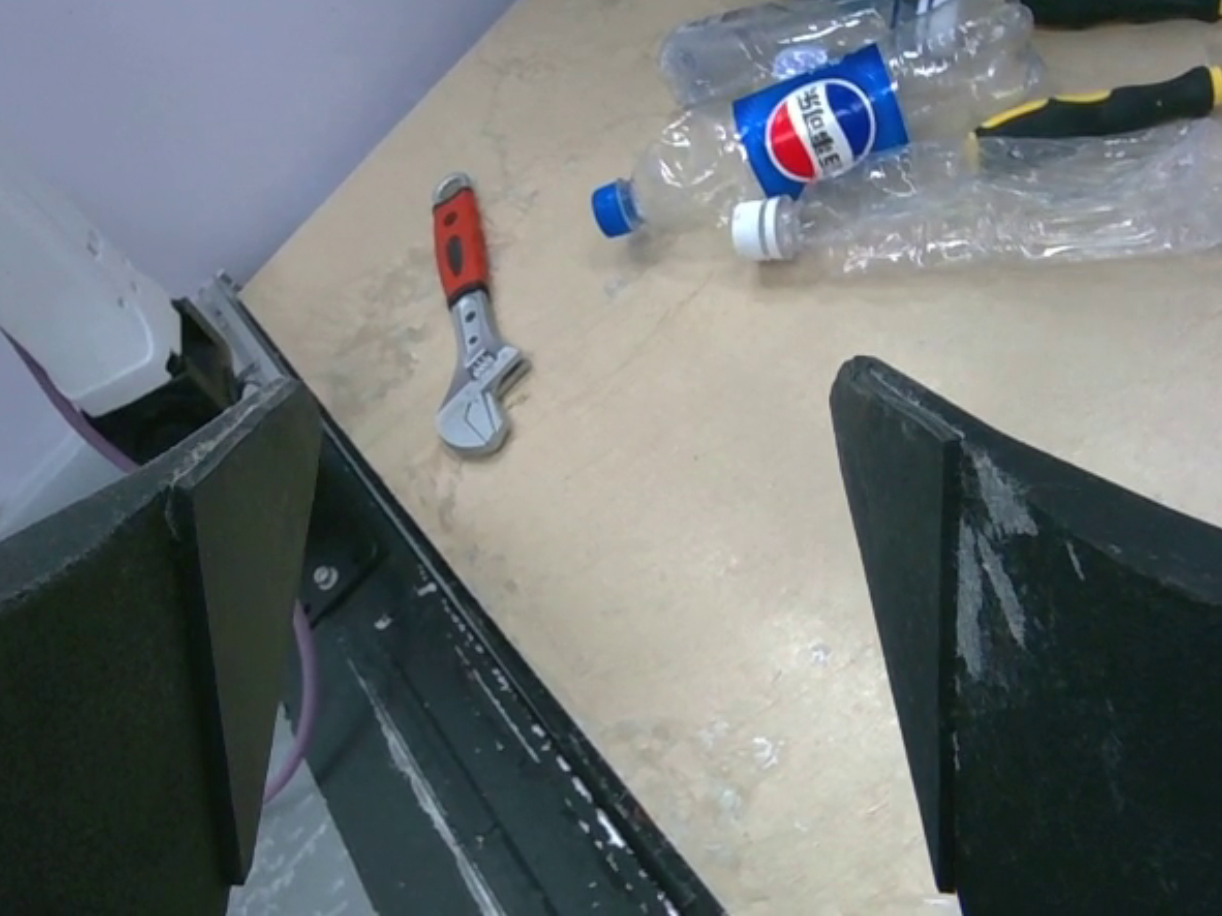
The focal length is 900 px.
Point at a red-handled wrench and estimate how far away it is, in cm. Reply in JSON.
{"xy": [491, 362], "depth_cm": 55.8}
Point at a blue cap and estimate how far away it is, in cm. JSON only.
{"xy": [613, 201], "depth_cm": 52.3}
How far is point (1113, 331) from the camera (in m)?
0.395
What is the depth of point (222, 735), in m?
0.102
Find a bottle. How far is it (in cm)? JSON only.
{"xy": [772, 129], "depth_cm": 46.8}
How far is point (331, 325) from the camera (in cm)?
68.5
